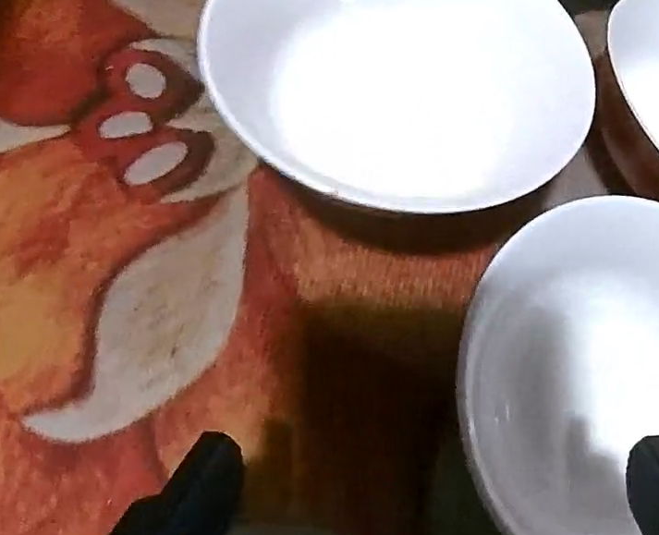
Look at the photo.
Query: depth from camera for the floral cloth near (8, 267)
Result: The floral cloth near (8, 267) is at a depth of 167 mm.
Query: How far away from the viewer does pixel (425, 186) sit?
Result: Pixel (425, 186) has a depth from the camera of 172 mm.
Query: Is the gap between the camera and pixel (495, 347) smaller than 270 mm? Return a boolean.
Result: True
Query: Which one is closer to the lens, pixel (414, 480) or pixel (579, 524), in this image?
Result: Between pixel (414, 480) and pixel (579, 524), the one that comes first in depth is pixel (579, 524).
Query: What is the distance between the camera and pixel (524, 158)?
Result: The range from the camera to pixel (524, 158) is 148 mm.
